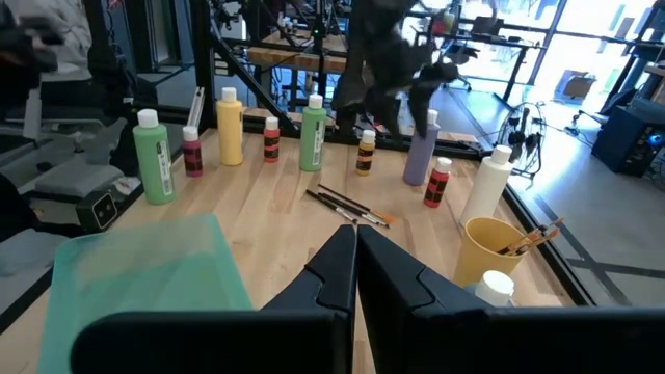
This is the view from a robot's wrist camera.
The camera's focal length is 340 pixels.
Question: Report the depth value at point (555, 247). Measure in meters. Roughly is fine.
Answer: approximately 0.59 meters

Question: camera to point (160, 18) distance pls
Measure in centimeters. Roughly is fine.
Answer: approximately 361 centimeters

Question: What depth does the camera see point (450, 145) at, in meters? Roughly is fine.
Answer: approximately 0.91 meters

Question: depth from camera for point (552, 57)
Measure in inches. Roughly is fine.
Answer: approximately 169 inches

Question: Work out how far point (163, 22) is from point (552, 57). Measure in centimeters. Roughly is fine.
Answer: approximately 471 centimeters

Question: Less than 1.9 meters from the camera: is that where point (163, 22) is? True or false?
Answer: false

